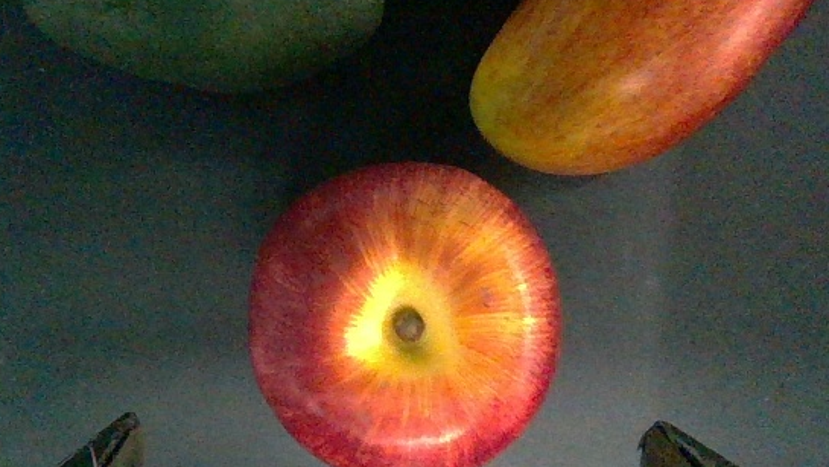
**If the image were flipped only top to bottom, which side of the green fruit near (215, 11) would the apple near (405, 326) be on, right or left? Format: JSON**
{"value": "right"}

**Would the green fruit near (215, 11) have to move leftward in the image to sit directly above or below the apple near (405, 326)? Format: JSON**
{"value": "no"}

